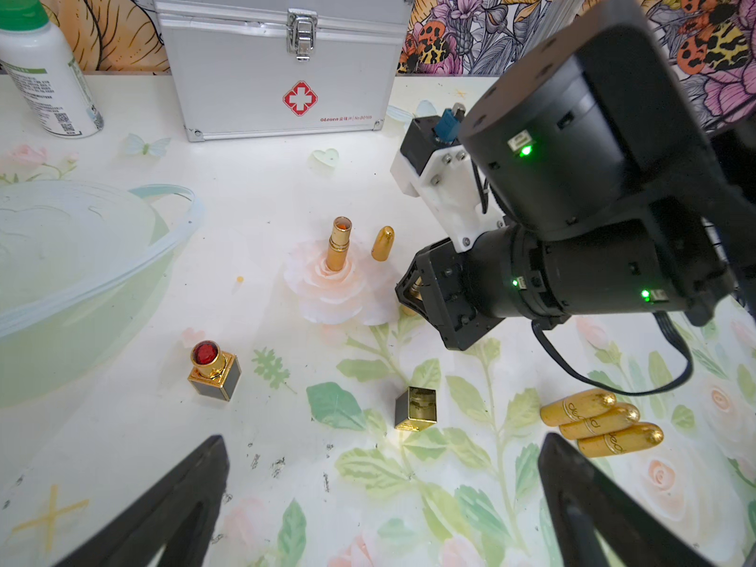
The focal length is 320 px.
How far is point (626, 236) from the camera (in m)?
0.134
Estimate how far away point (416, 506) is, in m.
0.238
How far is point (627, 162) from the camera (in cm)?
11.7
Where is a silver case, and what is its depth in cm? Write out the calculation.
Position in the image: (235, 67)
Opposite edges: (171, 70), (395, 70)
Span in pixels = 395 - 171 = 224 px
True span: about 24.6 cm
Distance from the camera = focal length * true span / span in pixels = 320 * 24.6 / 224 = 35.1 cm
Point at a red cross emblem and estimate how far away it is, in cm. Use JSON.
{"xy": [301, 97], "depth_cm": 38.1}
